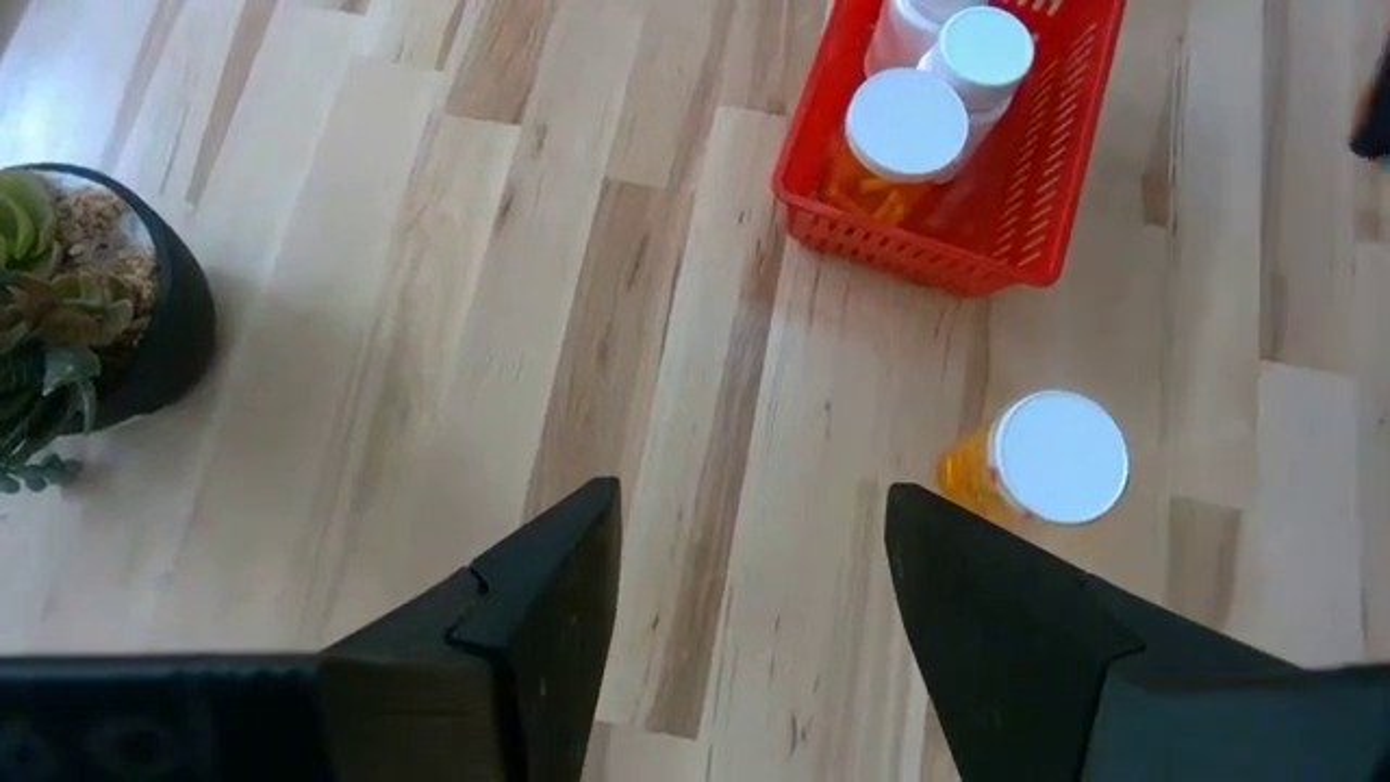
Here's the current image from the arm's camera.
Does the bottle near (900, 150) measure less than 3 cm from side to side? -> Nope.
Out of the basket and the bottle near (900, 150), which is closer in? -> The bottle.
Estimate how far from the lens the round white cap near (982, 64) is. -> 26.1 cm.
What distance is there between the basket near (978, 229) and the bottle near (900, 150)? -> 8.7 cm.
